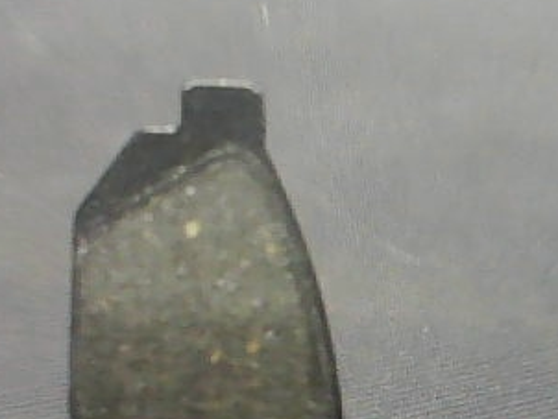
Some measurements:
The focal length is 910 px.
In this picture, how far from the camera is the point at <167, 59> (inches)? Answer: It's about 16.7 inches away.
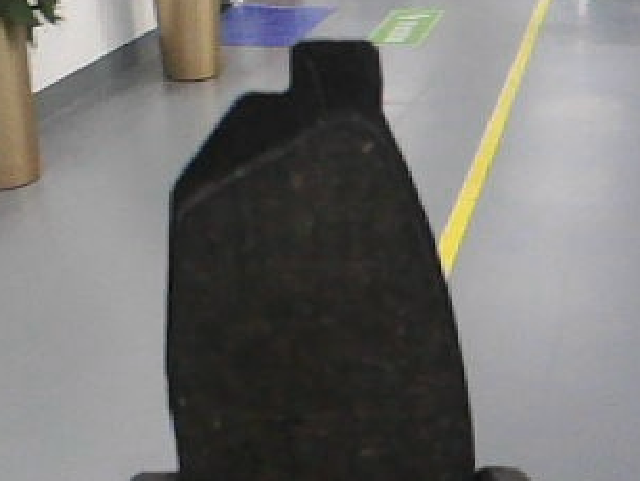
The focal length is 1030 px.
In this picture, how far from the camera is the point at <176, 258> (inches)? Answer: It's about 4.9 inches away.
